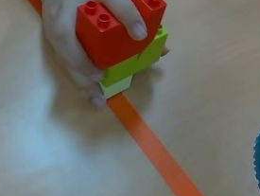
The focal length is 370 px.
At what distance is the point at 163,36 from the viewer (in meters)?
0.339

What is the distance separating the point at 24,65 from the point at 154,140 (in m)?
0.146

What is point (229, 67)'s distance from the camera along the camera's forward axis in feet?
1.333

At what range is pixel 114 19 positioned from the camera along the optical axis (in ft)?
0.945

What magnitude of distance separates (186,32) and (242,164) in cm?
15.7

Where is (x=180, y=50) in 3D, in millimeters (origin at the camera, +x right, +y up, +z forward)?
(51, 49, 407)

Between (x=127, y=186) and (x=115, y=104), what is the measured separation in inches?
3.21

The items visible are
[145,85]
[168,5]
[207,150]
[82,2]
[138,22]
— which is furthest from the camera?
[168,5]

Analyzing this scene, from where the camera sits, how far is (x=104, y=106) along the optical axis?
1.155 feet

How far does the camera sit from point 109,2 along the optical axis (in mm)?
291

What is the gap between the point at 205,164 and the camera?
1.113 feet

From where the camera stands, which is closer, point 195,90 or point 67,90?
point 67,90

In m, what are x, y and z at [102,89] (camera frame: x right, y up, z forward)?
(-0.025, 0.008, 0.340)

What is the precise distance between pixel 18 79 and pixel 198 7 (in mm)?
225

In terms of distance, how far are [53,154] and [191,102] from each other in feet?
0.473

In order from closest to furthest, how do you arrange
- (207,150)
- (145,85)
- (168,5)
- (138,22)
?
1. (138,22)
2. (207,150)
3. (145,85)
4. (168,5)

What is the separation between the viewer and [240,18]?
450 millimetres

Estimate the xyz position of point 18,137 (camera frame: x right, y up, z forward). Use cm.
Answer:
(-9.8, -3.5, 31.8)

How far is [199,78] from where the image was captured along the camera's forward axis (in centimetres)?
39.1

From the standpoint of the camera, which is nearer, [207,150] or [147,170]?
[147,170]

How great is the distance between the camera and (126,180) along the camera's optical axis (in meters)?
0.317

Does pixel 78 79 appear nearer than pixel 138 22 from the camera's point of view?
No

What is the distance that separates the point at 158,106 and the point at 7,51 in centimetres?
15.9
